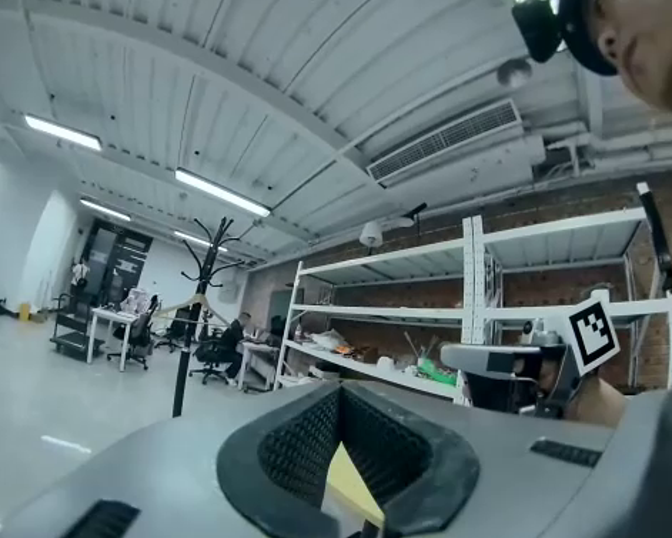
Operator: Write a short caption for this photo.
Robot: Gripper's view of a workshop office with white shelves
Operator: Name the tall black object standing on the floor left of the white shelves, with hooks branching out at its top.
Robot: A coat rack
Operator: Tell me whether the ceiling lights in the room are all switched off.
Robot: No, they're on
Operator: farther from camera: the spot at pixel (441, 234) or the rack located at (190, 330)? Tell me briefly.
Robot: Probably the spot at pixel (441, 234).
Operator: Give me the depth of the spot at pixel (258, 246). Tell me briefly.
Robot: Around 5.13 m.
